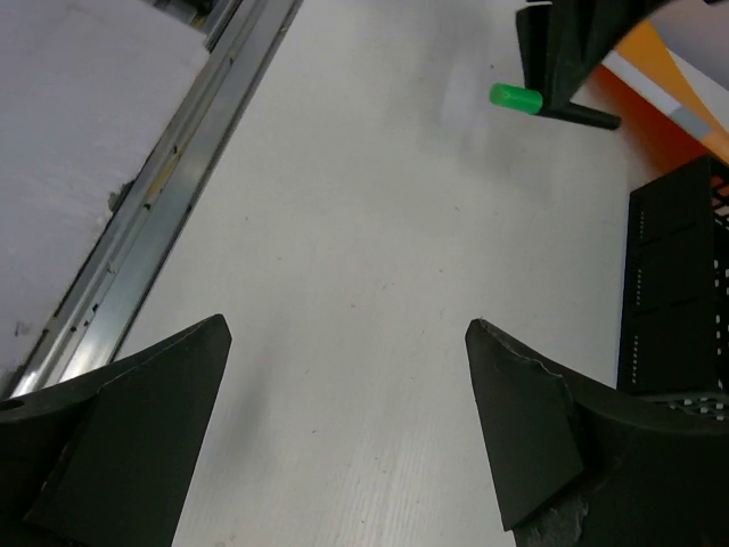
Prompt: The green-capped marker seen at (507, 96), left or right of the fingertips, and how much, in m? Round it.
Response: right: 0.11

Prompt: By how much should the gripper move forward to bring its tips level with the green-capped marker seen at (507, 96), in m? Round it. Leave out the unit.
Response: 0.22

